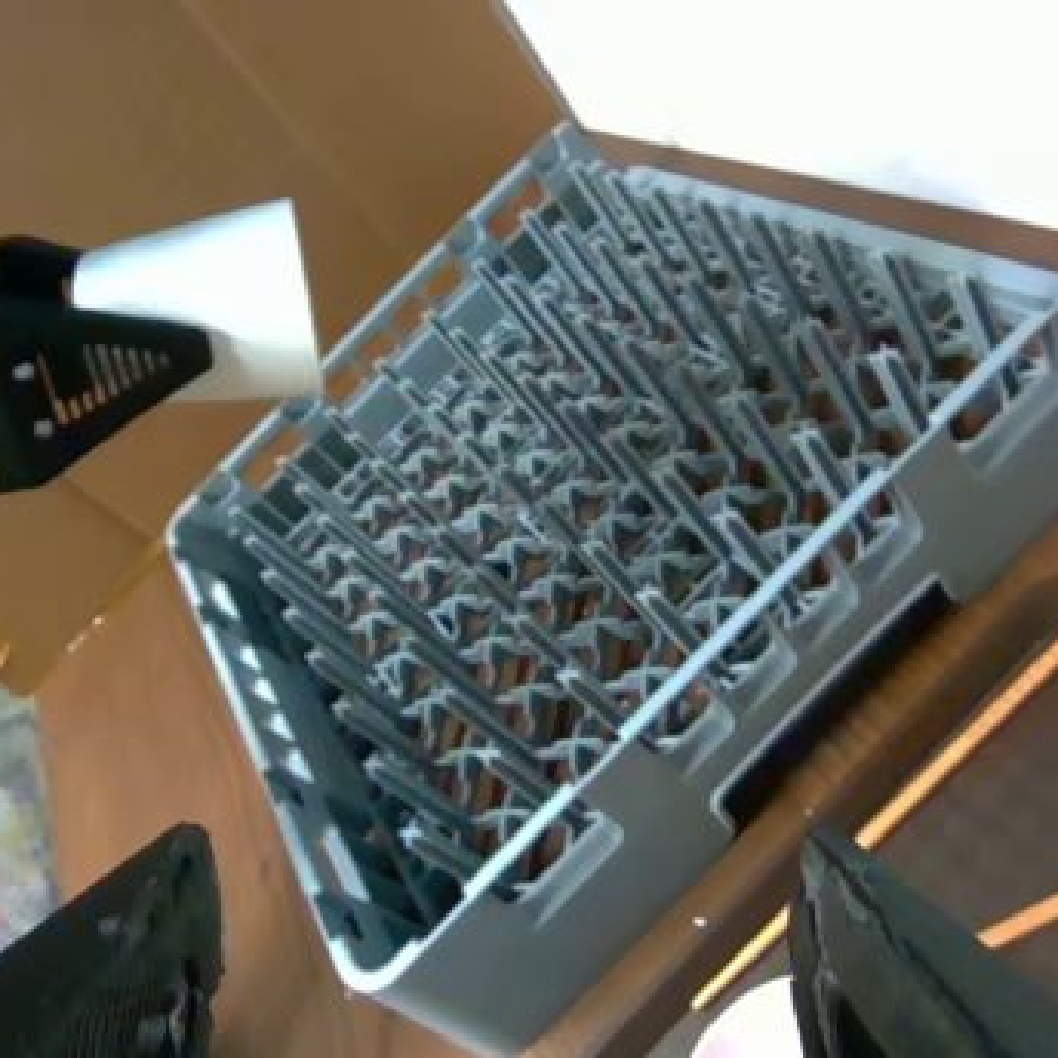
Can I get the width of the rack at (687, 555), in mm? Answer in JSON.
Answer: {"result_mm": 493}
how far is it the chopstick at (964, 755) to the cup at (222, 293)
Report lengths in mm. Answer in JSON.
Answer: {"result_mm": 358}
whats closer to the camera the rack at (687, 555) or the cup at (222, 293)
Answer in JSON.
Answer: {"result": "cup"}
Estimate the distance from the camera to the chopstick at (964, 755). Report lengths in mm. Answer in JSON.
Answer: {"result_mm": 429}
